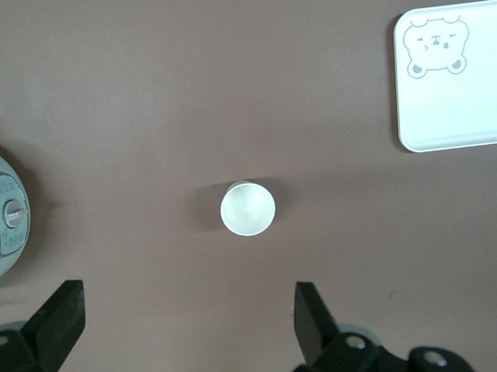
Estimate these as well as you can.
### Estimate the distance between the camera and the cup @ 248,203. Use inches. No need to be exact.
21

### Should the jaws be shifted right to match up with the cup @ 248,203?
Yep.

